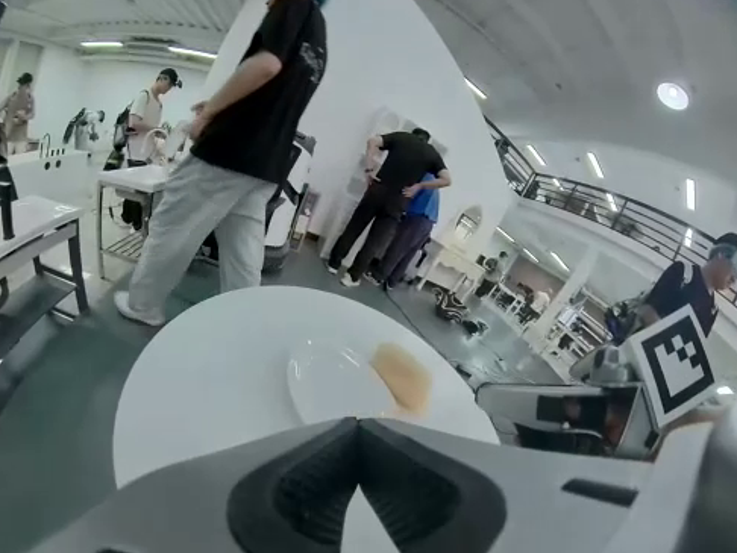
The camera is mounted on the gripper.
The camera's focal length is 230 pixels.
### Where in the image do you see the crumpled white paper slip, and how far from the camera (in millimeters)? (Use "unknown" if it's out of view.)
unknown

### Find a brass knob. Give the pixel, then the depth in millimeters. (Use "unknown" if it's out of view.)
unknown

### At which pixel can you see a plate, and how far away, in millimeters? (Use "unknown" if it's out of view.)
[329, 378], 292 mm

